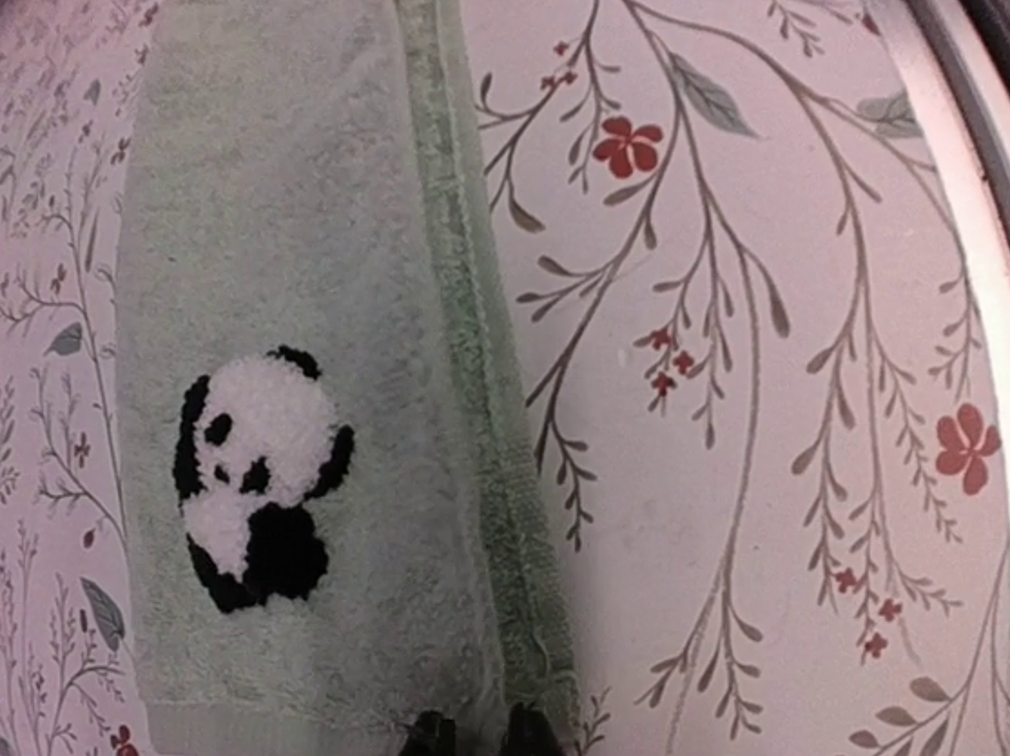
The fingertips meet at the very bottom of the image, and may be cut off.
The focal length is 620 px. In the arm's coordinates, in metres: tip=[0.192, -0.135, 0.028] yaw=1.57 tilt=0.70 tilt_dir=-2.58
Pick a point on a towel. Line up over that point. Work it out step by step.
Towel: pixel (343, 559)
Where the gripper would land: (532, 696)
Offset right in the image: about -0.046 m
Offset up in the image: about 0.027 m
Image right, in the arm's axes = (cos(yaw), sin(yaw)) = (cos(1.57), sin(1.57)) = (0.001, 1.000)
Image up, in the arm's axes = (-sin(yaw), cos(yaw)) = (-1.000, 0.001)
Move = offset right * image right + offset up * image up = -0.046 * (0.001, 1.000) + 0.027 * (-1.000, 0.001) = (-0.027, -0.046) m
Target = tip + move = (0.192, -0.135) + (-0.027, -0.046) = (0.165, -0.181) m
Length of the move = sqrt((-0.027)^2 + (-0.046)^2) = 0.053 m
Lined up before moving (within 0.02 m)? 0.053 >= 0.02, so no
